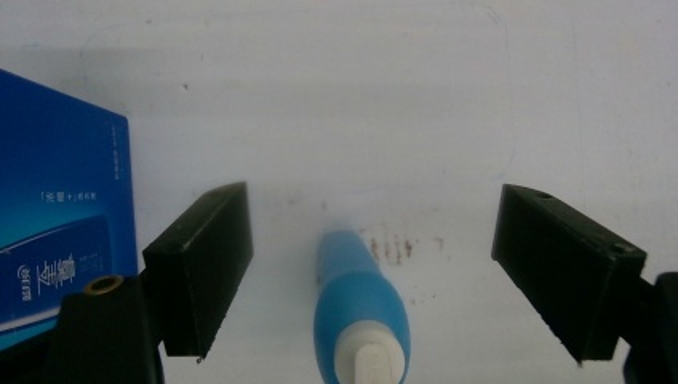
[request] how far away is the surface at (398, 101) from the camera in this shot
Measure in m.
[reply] About 0.343 m
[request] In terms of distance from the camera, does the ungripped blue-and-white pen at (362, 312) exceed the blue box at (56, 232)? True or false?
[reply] False
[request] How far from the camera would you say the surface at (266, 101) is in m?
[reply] About 0.335 m
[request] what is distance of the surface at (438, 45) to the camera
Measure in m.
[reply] About 0.344 m
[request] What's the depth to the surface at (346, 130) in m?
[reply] About 0.341 m
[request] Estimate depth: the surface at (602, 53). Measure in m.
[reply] About 0.353 m
